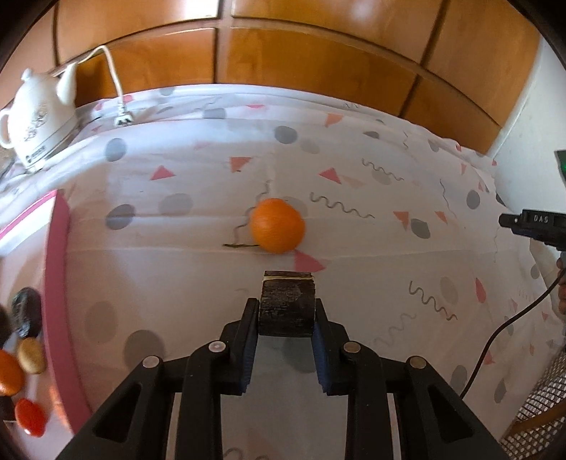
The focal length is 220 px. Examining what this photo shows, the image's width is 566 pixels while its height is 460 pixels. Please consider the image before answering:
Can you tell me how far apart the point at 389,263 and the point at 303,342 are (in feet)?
0.35

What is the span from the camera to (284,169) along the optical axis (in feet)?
0.76

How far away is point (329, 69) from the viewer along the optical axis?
318mm

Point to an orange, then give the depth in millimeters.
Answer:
(277, 225), 145 millimeters

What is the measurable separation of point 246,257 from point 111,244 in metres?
0.11

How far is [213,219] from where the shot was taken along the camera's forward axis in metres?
0.17

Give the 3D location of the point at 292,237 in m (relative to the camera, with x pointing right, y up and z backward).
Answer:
(0.007, -0.005, -0.149)

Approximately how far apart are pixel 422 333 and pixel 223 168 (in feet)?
0.79

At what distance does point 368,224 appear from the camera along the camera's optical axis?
0.666ft

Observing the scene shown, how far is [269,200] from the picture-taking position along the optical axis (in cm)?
15.7

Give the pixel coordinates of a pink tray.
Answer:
(57, 269)

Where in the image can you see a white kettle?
[34,115]

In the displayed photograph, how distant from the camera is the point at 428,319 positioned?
14.8cm

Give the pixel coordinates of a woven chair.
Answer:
(539, 409)

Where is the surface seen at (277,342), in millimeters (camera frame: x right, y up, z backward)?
(-3, -68, -123)

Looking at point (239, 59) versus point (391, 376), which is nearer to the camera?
point (391, 376)

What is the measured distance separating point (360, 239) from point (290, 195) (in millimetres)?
77

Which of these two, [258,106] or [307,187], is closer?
[307,187]

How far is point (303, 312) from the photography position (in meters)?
0.10

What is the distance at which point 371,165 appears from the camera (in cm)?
27.4

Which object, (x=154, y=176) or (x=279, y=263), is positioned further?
(x=154, y=176)
